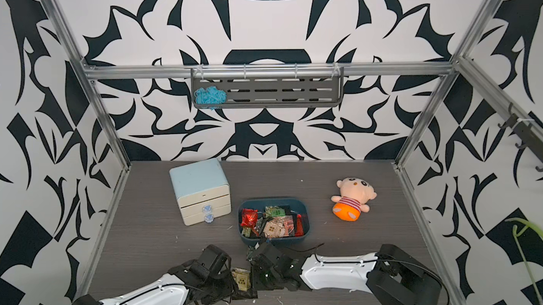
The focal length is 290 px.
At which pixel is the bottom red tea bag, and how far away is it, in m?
(299, 232), 0.985 m
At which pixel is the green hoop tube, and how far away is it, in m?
(515, 229), 0.723 m
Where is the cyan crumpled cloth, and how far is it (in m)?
(210, 97), 0.921 m
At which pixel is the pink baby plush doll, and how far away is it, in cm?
(355, 193), 102.5 cm
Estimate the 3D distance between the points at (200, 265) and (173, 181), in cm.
36.0
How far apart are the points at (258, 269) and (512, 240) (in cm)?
64.2
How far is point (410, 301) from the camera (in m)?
0.472
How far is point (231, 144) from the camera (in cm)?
119.7
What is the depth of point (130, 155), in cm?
124.2
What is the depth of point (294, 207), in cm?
103.0
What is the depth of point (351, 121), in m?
1.127
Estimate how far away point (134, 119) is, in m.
1.097
